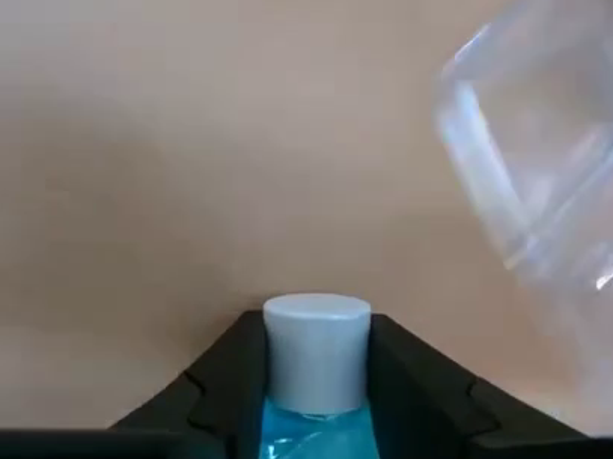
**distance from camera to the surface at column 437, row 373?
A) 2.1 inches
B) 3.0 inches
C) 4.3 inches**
B) 3.0 inches

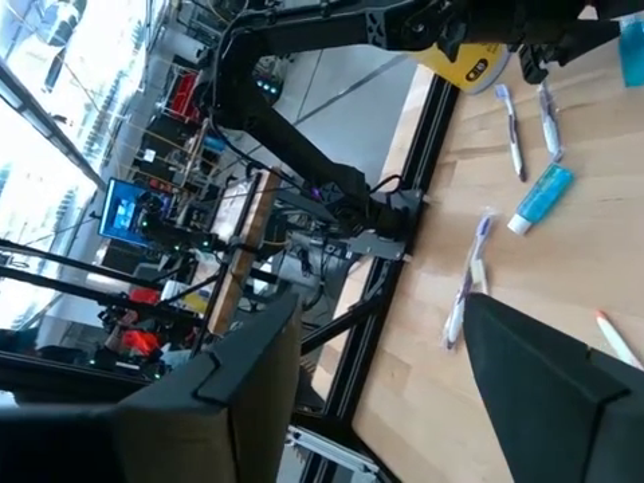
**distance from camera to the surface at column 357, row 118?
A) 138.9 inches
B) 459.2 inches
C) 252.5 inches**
A) 138.9 inches

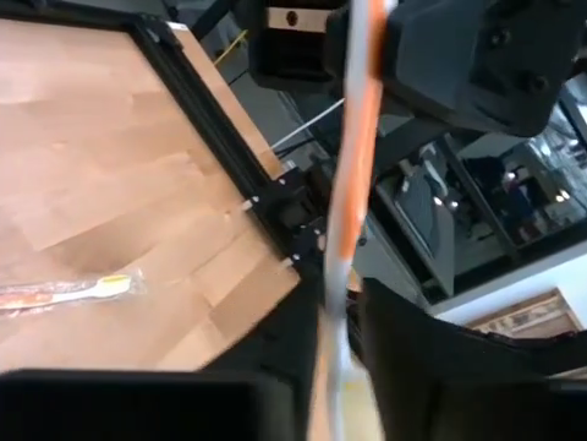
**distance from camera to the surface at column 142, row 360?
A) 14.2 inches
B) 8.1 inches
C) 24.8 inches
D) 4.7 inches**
A) 14.2 inches

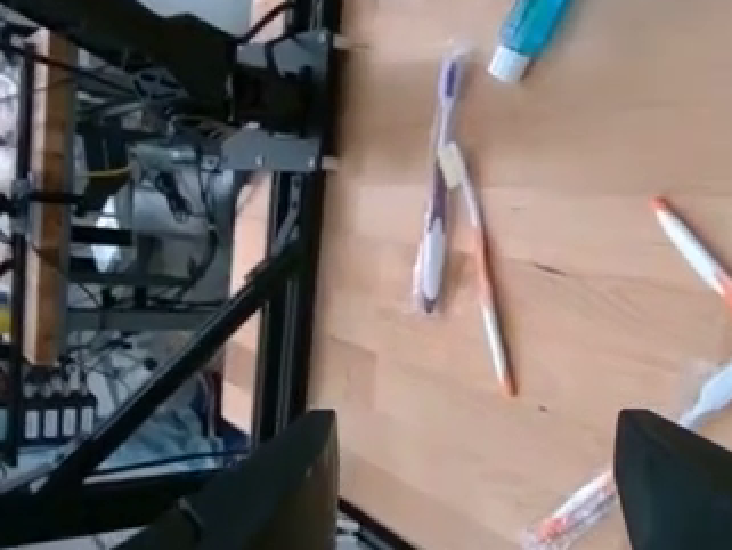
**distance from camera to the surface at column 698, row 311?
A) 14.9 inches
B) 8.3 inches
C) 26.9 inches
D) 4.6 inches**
A) 14.9 inches

